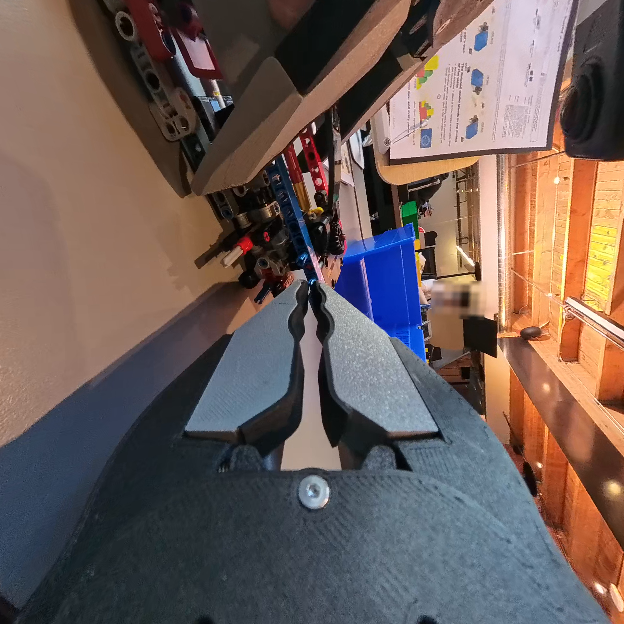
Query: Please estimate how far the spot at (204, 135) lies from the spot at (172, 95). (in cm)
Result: Approximately 1.7 cm
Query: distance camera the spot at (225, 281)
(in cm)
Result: Approximately 14.9 cm
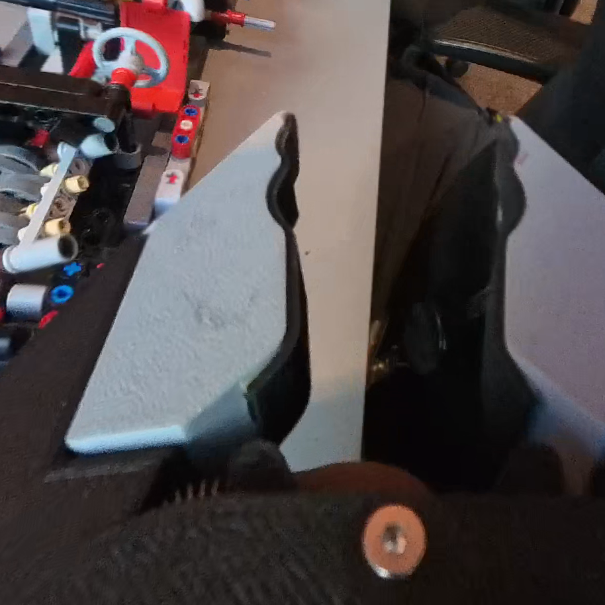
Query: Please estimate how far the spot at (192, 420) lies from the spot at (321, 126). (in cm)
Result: Approximately 20.2 cm
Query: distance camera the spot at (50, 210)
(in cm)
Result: Approximately 16.3 cm
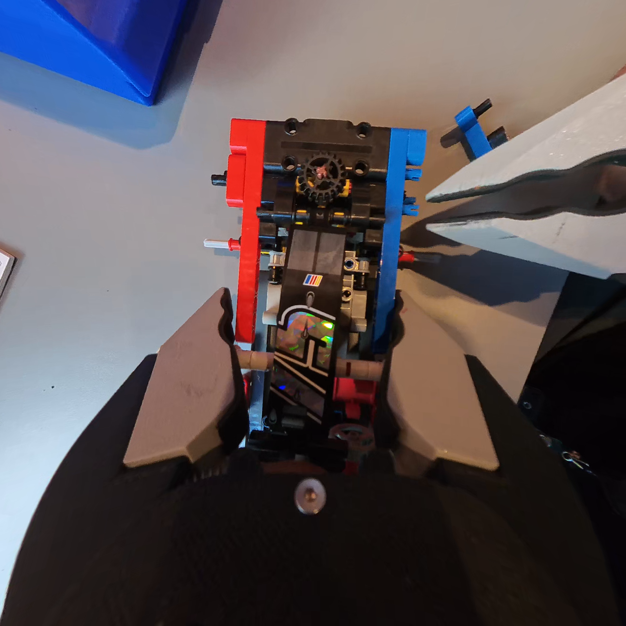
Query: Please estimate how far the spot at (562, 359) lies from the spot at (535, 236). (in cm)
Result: Approximately 21.2 cm
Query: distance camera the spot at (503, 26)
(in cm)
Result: Approximately 15.6 cm
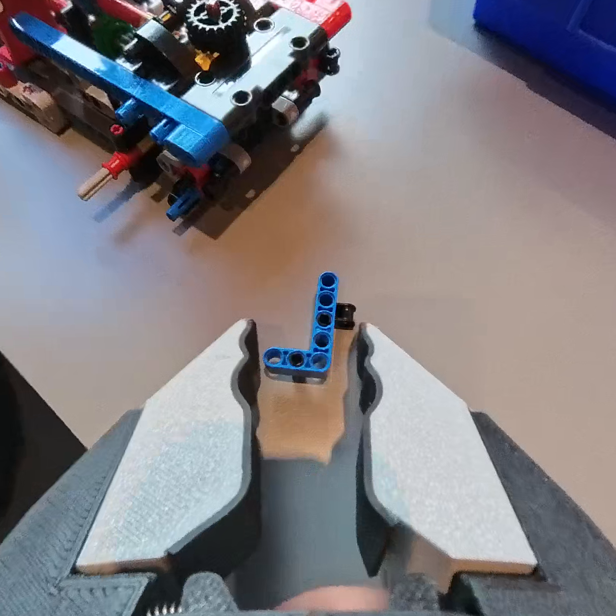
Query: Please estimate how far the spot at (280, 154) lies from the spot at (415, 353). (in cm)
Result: Approximately 11.3 cm
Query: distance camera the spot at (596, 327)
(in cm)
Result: Approximately 15.8 cm
